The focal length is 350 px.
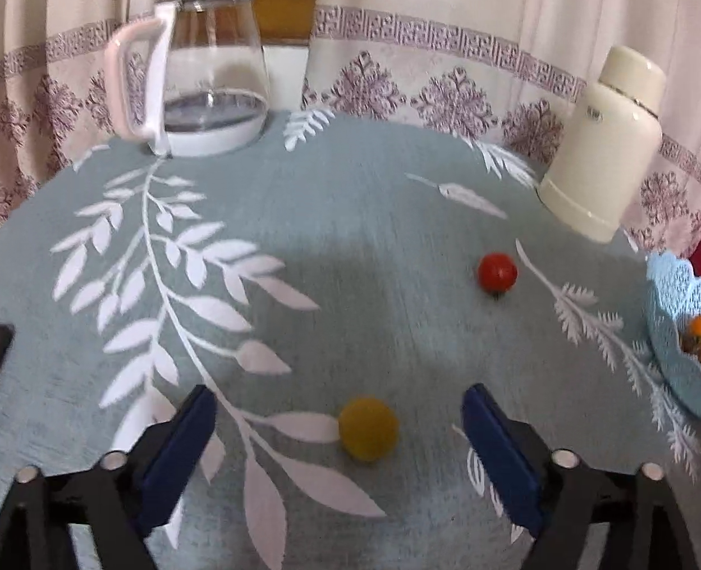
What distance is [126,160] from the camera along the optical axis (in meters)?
0.30

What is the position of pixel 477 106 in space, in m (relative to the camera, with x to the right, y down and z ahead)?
(0.210, -0.292, 0.486)

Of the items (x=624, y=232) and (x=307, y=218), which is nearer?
(x=307, y=218)

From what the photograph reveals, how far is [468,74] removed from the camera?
455 mm

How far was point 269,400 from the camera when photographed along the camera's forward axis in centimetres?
15.4

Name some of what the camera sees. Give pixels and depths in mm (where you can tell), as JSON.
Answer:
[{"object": "small yellow fruit", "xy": [369, 428], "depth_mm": 134}, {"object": "red tomato", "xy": [498, 271], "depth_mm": 225}, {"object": "cream flask", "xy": [604, 147], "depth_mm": 291}, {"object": "glass jug", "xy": [205, 75]}]

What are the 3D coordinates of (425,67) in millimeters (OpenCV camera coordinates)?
(122, -347, 462)

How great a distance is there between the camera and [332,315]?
20.0cm

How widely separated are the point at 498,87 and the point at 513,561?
0.58m

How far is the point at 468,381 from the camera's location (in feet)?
0.59

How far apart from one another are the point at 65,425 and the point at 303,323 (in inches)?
5.65

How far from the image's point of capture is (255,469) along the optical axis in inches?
5.05

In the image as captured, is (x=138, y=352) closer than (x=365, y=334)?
Yes

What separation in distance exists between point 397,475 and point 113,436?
0.437 feet

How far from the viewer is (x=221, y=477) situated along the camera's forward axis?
12.2cm

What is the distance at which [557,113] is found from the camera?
490 mm

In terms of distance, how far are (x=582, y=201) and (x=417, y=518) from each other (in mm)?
385

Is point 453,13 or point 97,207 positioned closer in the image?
point 97,207
